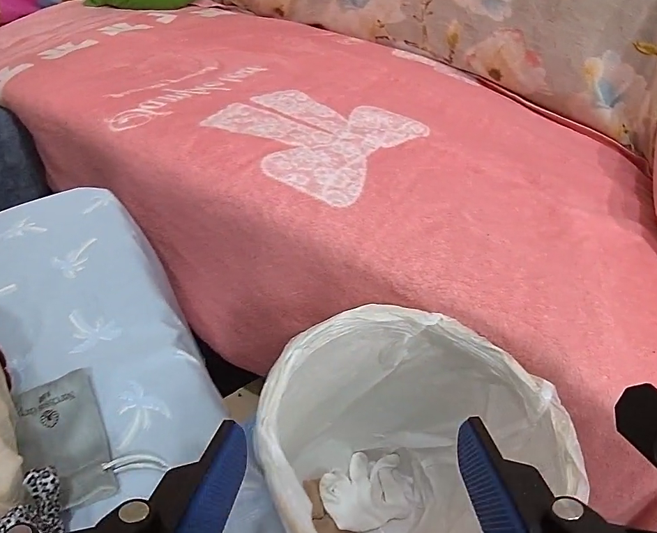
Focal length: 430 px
1. Depth estimate for point (180, 405), please. (Unit: centimeters) Answer in JSON.
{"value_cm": 27.5}
2. Does point (455, 43) sit beyond the 40 centimetres mark from the camera? Answer in JSON.
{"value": true}
3. How far from the camera would you say point (158, 184) is, in centimeters? Answer in JSON.
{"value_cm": 43.3}
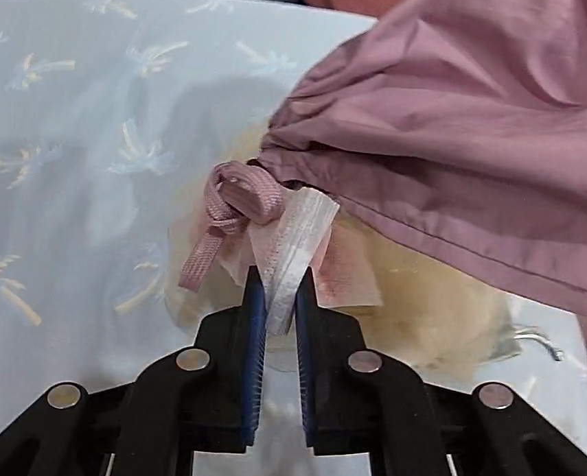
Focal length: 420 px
4. Depth estimate for point (553, 152), please. (Unit: centimeters) Answer in JSON.
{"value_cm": 10.4}
5. Does point (101, 25) sit beyond the 40 centimetres mark from the camera? Answer in JSON.
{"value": false}
6. How far from the camera would you say point (64, 450) is, in centimeters? Answer in JSON.
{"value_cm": 5.5}
